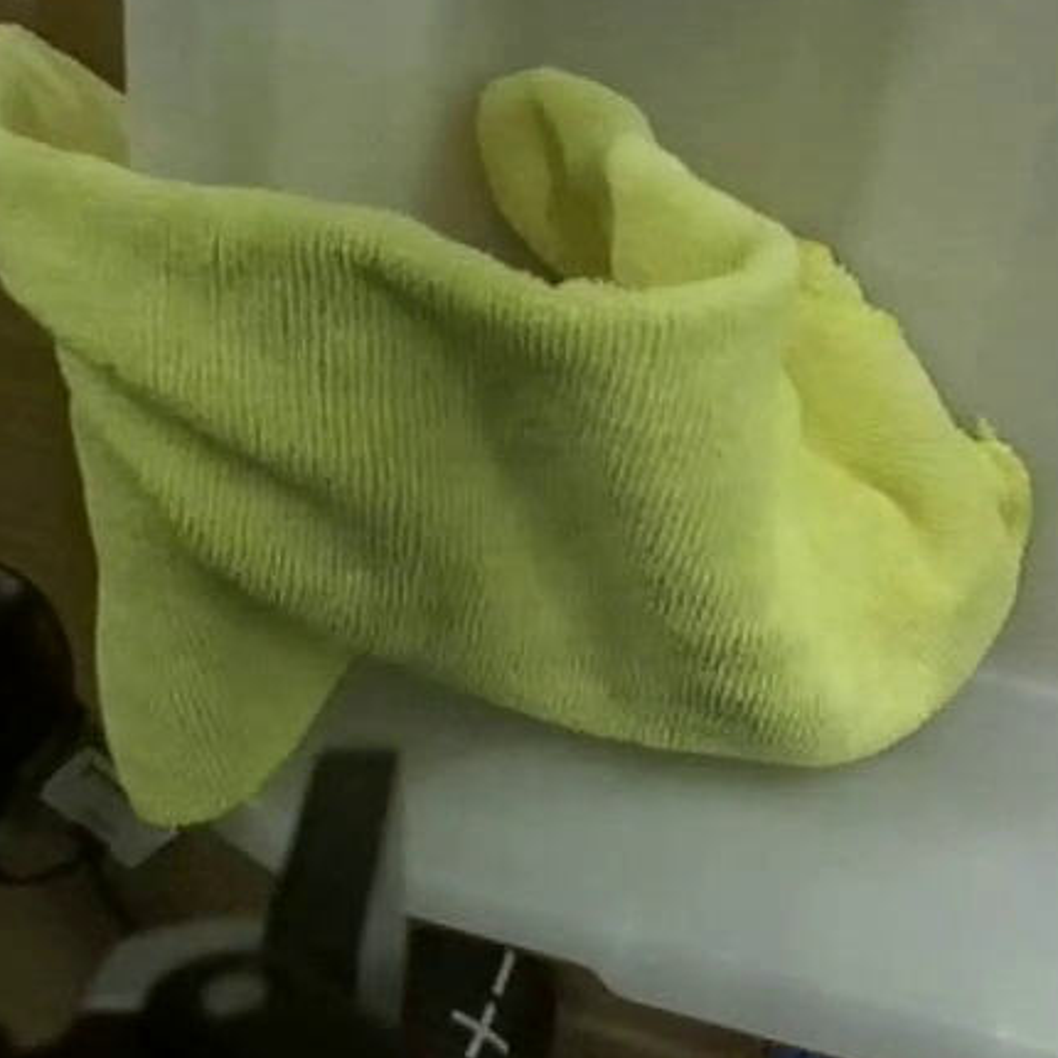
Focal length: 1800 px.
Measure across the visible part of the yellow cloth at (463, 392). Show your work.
Physical size: about 16.0 cm
Edges: (72, 428), (915, 351)
Apparent size = sqrt((915 - 72)^2 + (428 - 351)^2) = 847 px
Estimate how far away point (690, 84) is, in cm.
35.4
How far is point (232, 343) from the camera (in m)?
0.270
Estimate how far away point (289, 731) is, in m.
0.351
